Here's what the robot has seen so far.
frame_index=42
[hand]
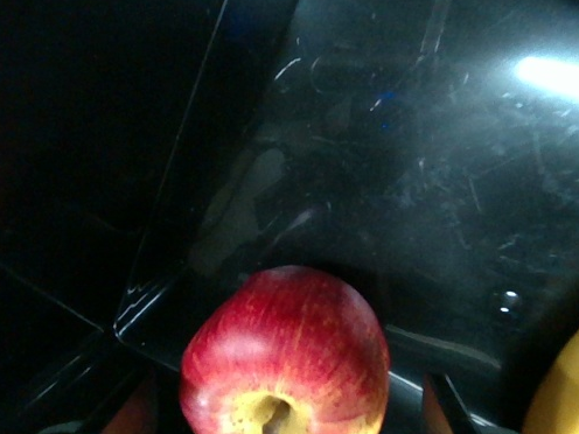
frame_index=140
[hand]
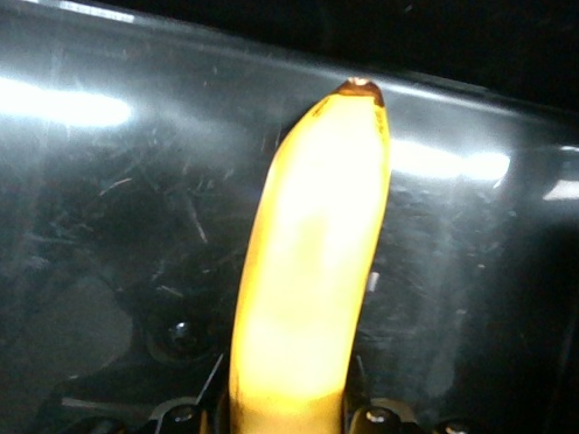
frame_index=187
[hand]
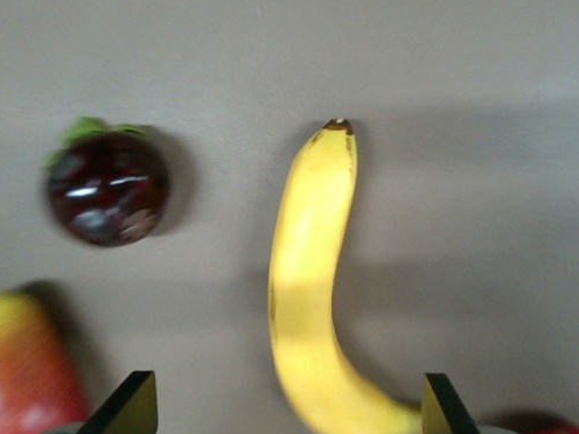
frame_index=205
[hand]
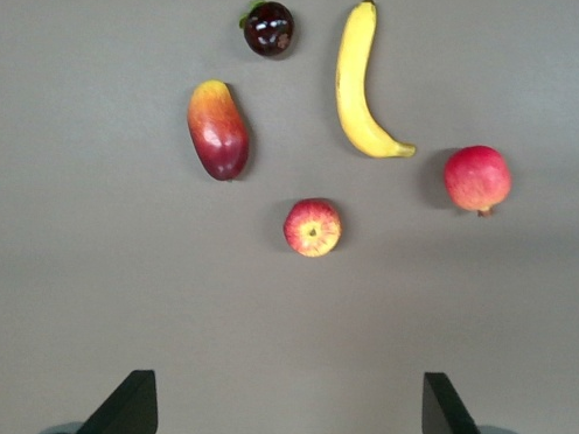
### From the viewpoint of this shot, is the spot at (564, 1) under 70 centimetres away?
yes

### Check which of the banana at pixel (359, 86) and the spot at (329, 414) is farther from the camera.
the spot at (329, 414)

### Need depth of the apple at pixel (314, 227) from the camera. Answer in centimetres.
54.5 centimetres

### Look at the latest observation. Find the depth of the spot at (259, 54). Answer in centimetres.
54.6 centimetres

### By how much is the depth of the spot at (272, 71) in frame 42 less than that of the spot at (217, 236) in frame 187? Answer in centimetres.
9.4 centimetres

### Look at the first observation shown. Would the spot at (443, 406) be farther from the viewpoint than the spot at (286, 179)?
no

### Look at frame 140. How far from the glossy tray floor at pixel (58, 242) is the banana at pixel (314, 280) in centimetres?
9.9 centimetres

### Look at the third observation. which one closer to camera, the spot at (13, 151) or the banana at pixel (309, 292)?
the banana at pixel (309, 292)

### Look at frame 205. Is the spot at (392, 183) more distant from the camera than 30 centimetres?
yes

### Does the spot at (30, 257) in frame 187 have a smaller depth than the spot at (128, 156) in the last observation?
yes

